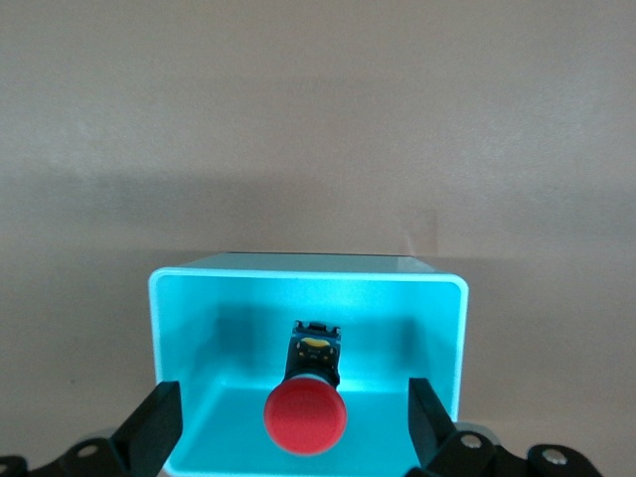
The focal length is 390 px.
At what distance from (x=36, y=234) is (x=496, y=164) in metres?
0.288

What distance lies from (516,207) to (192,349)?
206 mm

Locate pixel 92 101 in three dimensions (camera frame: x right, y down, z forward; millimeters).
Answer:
(-136, -84, 228)

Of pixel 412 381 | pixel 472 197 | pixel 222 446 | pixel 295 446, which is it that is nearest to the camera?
pixel 412 381

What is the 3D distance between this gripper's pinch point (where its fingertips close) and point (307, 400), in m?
0.013

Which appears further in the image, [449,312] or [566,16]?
[566,16]

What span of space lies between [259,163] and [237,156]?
14 millimetres

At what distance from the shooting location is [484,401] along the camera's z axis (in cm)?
25.4

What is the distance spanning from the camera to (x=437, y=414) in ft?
0.395

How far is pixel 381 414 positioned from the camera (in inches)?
9.23

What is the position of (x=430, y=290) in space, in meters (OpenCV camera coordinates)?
(0.061, 0.027, 0.215)

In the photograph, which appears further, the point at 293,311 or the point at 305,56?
the point at 293,311

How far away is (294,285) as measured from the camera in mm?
244

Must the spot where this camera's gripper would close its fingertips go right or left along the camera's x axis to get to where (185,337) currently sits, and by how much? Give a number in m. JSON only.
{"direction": "left", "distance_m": 0.062}

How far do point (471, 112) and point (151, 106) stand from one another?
188 millimetres

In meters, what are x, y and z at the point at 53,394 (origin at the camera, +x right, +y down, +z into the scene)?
(-0.185, 0.104, 0.263)

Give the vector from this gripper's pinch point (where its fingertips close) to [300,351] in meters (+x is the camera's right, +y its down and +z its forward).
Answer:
(0.000, -0.006, 0.037)

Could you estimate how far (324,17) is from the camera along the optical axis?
0.706ft

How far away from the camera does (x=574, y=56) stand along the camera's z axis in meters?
0.214

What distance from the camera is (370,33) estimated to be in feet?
0.708

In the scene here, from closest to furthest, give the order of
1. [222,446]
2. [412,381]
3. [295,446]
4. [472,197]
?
[412,381] → [295,446] → [222,446] → [472,197]

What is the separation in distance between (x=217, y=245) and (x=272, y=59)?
116 mm

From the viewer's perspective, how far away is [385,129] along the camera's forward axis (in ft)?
0.738

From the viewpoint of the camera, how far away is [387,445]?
21.1 centimetres

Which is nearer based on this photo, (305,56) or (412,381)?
(412,381)

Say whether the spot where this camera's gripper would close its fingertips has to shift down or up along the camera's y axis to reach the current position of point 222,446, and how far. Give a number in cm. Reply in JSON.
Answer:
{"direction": "down", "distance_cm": 4.8}

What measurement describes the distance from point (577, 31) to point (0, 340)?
0.405 metres
